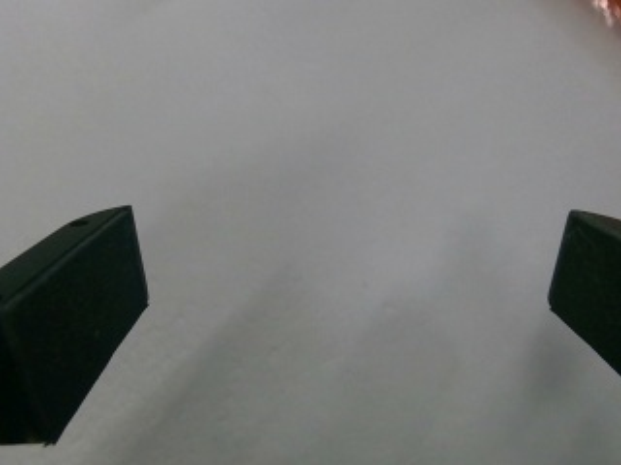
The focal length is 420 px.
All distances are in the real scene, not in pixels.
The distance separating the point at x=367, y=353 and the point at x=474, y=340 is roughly 0.031 m.
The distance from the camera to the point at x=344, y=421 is 0.113 m.
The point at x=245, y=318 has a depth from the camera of 0.129 m.
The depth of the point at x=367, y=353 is 0.121 m.
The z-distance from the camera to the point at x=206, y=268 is 0.138 m.
